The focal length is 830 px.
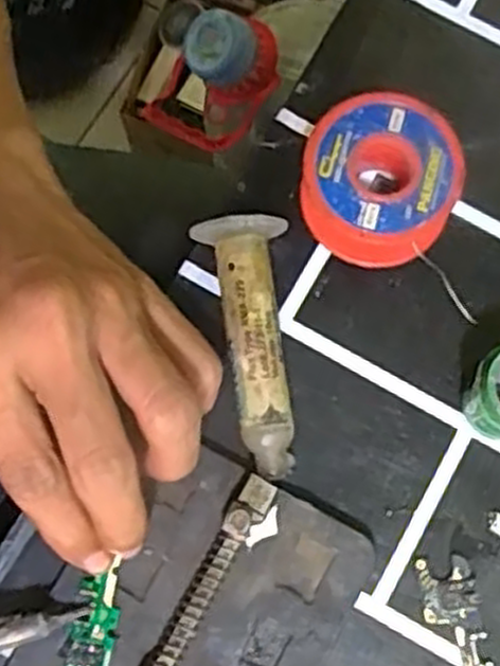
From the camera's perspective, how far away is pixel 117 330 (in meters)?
0.248

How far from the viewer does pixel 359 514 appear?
28.3 cm

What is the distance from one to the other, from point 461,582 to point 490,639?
21 millimetres

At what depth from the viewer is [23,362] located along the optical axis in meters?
0.237

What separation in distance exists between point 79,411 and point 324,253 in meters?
0.114

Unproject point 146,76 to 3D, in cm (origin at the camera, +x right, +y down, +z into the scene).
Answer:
(-12.5, -31.1, 103.7)

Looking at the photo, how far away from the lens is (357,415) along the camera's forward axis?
290 millimetres

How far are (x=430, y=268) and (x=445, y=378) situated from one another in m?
0.040

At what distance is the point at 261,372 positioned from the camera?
276 millimetres

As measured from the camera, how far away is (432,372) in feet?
0.957

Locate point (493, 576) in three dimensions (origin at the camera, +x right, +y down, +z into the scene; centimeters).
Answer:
(8.2, 8.3, 27.5)

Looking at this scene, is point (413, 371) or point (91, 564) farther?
point (413, 371)

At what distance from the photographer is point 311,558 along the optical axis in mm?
272

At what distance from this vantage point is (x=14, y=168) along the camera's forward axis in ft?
0.955

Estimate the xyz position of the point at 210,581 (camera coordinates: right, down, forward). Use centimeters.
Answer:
(-1.2, 8.0, 26.4)

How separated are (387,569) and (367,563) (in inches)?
0.44

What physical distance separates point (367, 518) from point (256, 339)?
2.85 inches

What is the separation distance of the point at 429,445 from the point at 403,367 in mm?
29

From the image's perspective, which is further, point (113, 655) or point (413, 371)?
point (413, 371)

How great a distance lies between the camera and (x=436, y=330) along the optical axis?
29.5 cm
